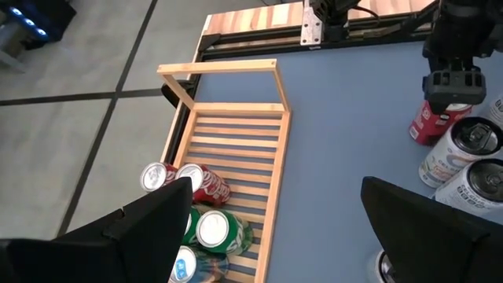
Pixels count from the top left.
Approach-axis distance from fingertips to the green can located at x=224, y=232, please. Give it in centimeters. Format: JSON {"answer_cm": 21.4}
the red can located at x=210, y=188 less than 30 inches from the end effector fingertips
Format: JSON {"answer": true}
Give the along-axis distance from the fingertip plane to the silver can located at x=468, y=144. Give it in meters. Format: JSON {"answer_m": 0.200}
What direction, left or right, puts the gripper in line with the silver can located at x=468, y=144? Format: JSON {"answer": "right"}
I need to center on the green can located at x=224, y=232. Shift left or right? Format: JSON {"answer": "left"}
